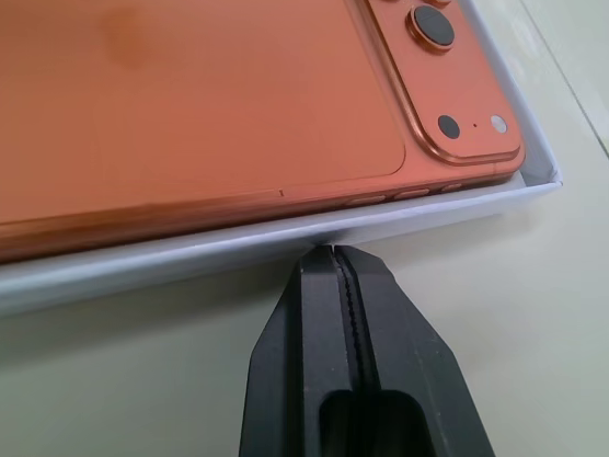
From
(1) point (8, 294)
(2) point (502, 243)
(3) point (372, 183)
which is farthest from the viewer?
(2) point (502, 243)

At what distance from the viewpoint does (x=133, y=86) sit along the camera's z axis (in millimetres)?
83

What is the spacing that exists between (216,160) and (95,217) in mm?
24

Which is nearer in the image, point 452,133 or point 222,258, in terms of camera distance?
point 222,258

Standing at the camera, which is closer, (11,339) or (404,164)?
(11,339)

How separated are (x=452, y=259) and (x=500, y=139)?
0.04 meters

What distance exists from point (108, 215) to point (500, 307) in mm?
99

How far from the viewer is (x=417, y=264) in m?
0.11

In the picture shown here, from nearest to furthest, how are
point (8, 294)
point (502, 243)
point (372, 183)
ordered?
1. point (8, 294)
2. point (372, 183)
3. point (502, 243)

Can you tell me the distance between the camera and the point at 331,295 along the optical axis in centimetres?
7.1

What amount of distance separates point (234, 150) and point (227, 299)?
31 millimetres

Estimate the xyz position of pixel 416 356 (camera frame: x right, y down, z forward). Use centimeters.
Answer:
(1.6, 1.9, 6.3)

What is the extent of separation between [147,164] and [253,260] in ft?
0.09

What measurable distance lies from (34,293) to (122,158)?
0.03 metres

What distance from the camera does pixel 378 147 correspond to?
0.334ft

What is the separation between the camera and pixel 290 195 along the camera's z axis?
0.280 ft

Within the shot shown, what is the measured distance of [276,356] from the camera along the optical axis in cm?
6.4

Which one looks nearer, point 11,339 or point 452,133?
point 11,339

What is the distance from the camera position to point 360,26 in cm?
11.9

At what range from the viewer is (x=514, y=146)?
12.0cm

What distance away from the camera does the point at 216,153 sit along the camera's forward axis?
8.2 centimetres

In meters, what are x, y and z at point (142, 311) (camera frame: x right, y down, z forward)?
(-0.032, 0.016, 0.084)

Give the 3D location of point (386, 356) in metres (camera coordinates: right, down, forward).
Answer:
(0.012, 0.018, 0.062)
